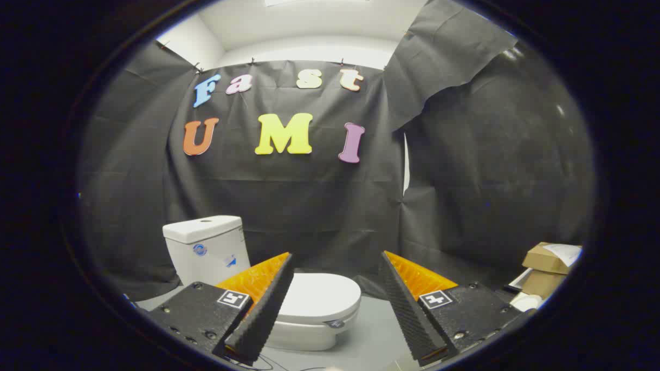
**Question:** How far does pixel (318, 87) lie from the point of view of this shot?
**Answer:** 45.3 inches from the camera.

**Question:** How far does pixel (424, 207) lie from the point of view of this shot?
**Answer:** 34.4 inches from the camera.

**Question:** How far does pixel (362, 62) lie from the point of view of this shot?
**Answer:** 46.1 inches from the camera.

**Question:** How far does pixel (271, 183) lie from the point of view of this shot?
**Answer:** 45.9 inches from the camera.

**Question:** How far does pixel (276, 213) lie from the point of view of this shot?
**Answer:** 46.7 inches from the camera.

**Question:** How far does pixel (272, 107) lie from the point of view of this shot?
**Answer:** 43.7 inches from the camera.

